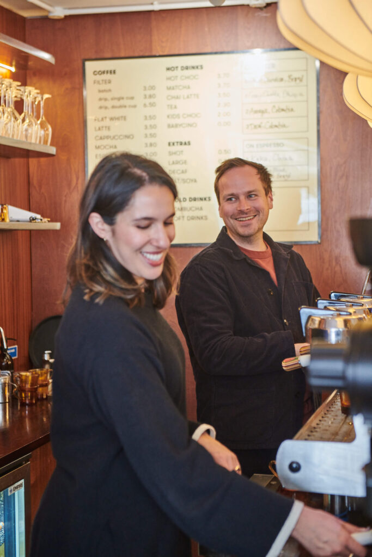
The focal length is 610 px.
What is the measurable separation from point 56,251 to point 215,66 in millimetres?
1342

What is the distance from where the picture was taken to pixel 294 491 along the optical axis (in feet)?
4.25

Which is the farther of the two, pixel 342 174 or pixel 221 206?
pixel 342 174

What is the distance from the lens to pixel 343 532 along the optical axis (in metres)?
1.01

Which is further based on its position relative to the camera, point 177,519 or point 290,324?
point 290,324

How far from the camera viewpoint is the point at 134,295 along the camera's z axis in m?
1.20

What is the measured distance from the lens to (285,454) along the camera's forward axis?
1176 millimetres

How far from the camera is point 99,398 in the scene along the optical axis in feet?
3.51

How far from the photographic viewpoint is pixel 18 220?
2938 mm

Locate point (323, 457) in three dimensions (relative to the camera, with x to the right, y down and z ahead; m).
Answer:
(0.26, 0.34, 1.15)

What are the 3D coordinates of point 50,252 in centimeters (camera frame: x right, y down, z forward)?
(-77, -15, 346)

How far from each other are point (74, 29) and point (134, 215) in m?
2.54

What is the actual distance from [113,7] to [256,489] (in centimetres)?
290

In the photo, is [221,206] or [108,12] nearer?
[221,206]

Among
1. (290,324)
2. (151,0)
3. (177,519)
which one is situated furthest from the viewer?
(151,0)

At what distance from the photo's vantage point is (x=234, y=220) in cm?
234

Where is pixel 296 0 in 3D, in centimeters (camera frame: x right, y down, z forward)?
(20, -49, 108)

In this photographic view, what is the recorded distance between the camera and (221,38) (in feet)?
10.6

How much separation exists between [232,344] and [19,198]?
179 centimetres

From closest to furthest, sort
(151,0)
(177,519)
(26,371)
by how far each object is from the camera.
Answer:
(177,519)
(26,371)
(151,0)

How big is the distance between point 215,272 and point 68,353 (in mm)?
1146

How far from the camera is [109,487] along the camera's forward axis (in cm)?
114

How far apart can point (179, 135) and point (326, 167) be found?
2.64 feet
